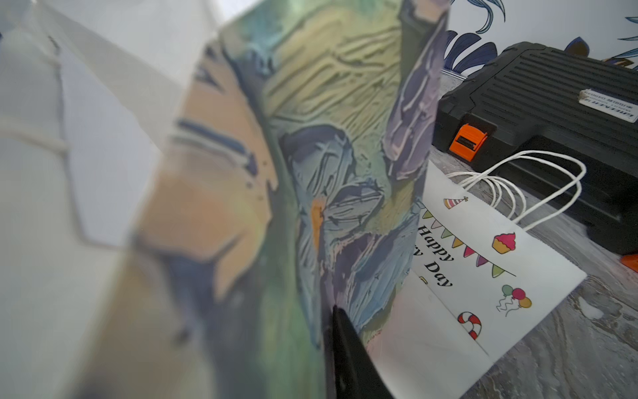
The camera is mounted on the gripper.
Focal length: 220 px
Input: Identify whether the bag near (488,280) is left or right of the gripper in the image.
(A) right
(B) left
Output: A
Input: What's the approach distance from the fingertips to the bag near (488,280)?
(A) 3.5 cm
(B) 5.3 cm
(C) 8.0 cm
(D) 12.2 cm
Output: D
